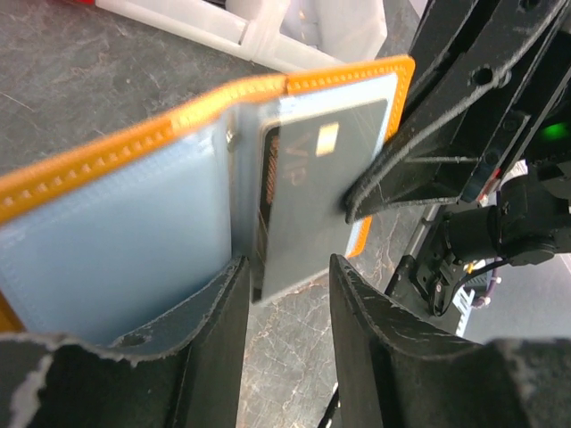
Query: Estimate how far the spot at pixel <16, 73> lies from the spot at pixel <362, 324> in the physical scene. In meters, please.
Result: 0.268 meters
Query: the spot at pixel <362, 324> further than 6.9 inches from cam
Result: no
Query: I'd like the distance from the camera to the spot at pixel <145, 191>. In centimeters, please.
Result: 9.6 centimeters
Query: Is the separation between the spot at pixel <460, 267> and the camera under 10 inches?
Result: no
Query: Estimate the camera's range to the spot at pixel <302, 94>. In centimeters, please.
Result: 11.9 centimeters
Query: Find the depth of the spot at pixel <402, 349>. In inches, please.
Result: 2.4 inches
